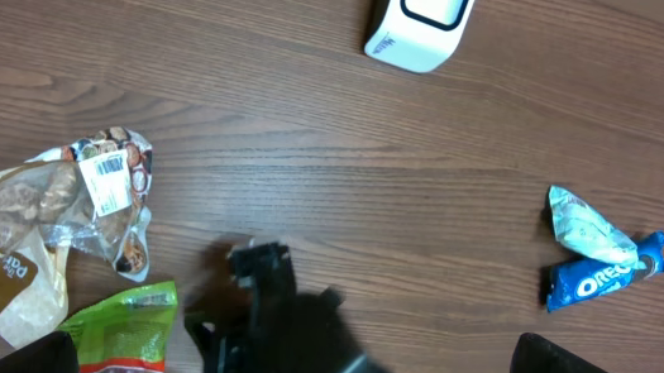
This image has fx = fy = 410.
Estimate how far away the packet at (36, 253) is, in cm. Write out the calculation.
Actual span ≈ 13.5 cm
Edges: (6, 169), (61, 320)
Span in pixels = sqrt((61 - 6)^2 + (320 - 169)^2) = 161 px
Depth = focal length * actual span / span in pixels = 410 * 13.5 / 161 = 34.4 cm
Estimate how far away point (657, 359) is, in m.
0.58
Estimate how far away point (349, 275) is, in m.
0.46
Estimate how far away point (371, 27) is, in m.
0.47
